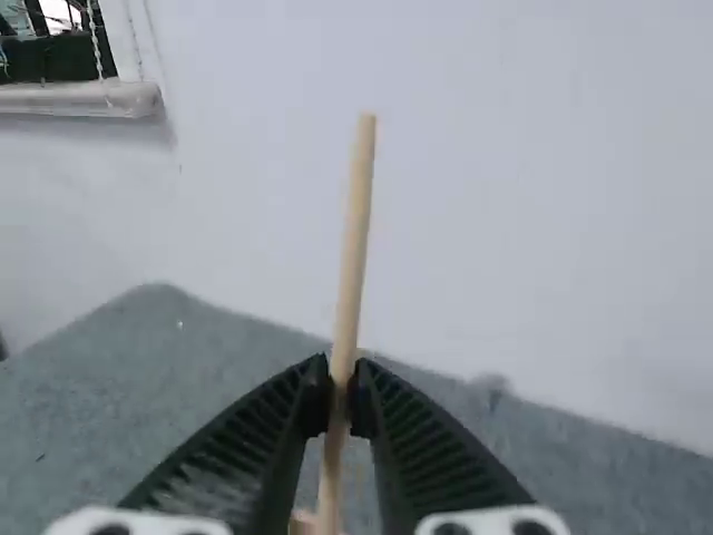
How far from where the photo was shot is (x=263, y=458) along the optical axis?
0.087m

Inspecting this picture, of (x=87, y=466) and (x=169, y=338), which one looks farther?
(x=169, y=338)

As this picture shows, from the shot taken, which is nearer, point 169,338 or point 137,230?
point 169,338

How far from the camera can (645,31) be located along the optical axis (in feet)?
0.947

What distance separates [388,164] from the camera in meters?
0.418

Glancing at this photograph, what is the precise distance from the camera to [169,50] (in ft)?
1.519

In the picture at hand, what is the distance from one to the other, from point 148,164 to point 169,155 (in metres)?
0.040

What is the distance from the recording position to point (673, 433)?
405 millimetres

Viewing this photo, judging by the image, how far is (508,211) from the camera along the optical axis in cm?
38.7

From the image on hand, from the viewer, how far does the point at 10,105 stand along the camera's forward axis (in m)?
0.582

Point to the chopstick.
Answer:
[354, 244]

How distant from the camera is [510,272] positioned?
16.20 inches

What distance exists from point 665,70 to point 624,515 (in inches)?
11.24

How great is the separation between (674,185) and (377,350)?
31.1 centimetres

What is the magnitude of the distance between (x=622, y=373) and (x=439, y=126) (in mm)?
244

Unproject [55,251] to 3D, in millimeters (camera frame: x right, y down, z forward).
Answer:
(-465, -25, 751)

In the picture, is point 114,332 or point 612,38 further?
point 114,332

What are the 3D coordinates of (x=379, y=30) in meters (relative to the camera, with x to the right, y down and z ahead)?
(0.009, -0.172, 0.365)
